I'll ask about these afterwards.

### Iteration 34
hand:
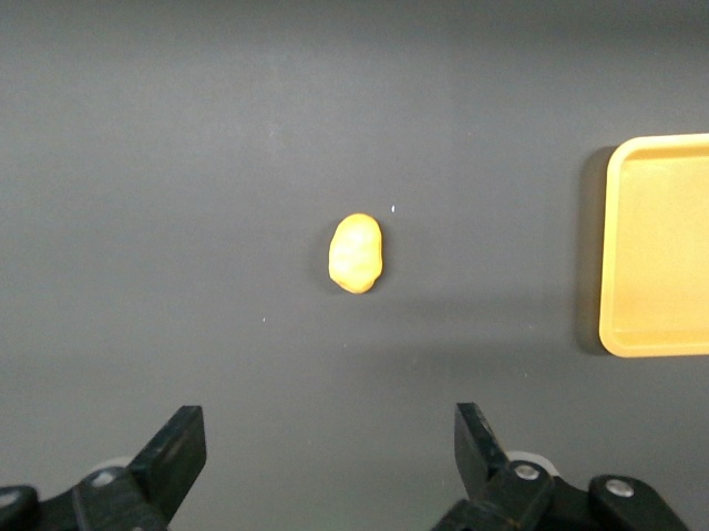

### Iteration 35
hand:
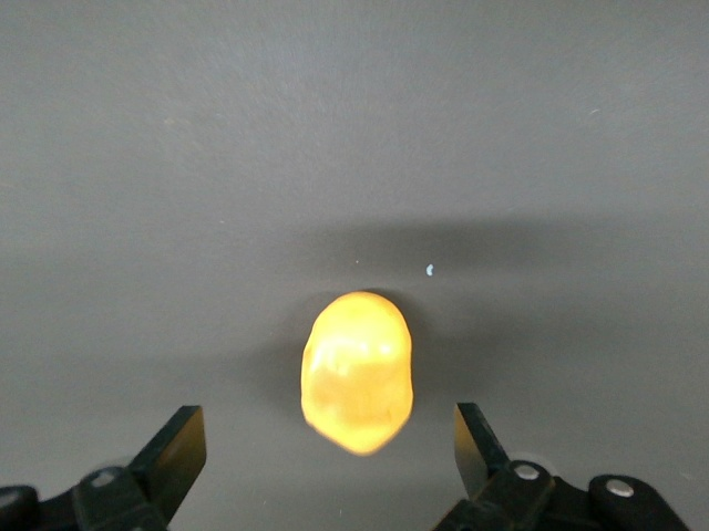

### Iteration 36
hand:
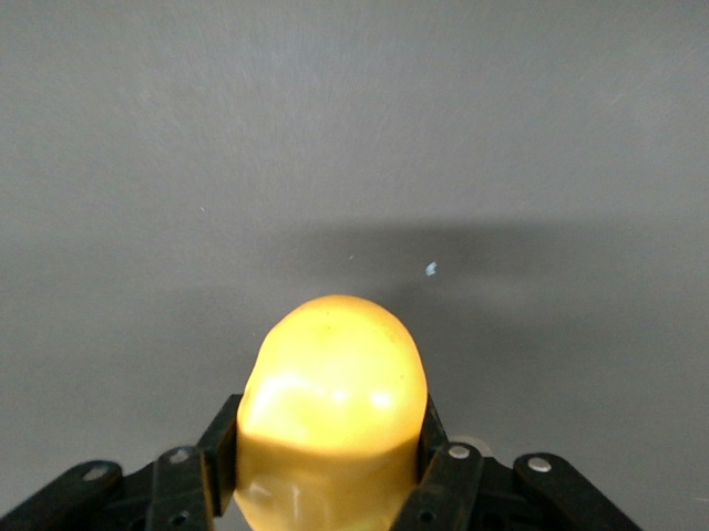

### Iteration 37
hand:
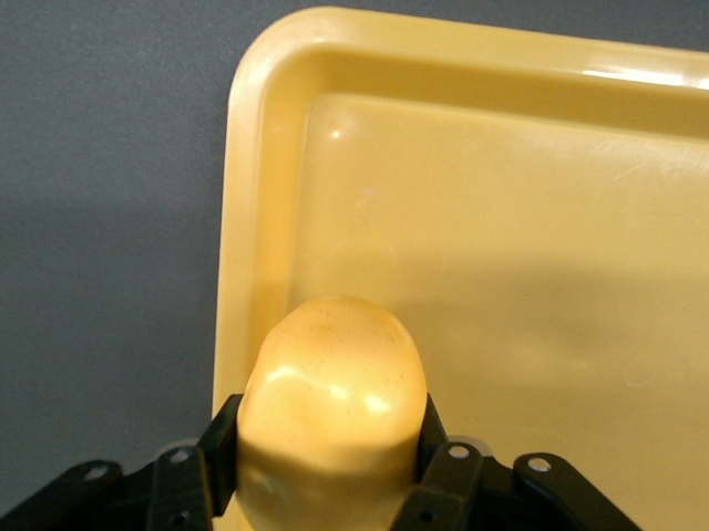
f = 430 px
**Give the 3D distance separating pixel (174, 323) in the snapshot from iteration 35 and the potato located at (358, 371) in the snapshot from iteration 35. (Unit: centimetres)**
12.2 cm

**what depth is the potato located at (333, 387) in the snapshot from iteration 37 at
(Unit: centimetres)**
12.2 cm

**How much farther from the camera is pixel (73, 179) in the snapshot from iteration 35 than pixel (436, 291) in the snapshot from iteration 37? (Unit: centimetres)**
3.8 cm

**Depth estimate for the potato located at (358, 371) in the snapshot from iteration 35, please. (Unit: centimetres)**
21.3 cm

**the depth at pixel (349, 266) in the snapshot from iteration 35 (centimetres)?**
25.0 cm

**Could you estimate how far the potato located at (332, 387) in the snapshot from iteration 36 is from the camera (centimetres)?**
11.5 cm

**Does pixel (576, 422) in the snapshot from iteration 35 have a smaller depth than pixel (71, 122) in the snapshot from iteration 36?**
nope

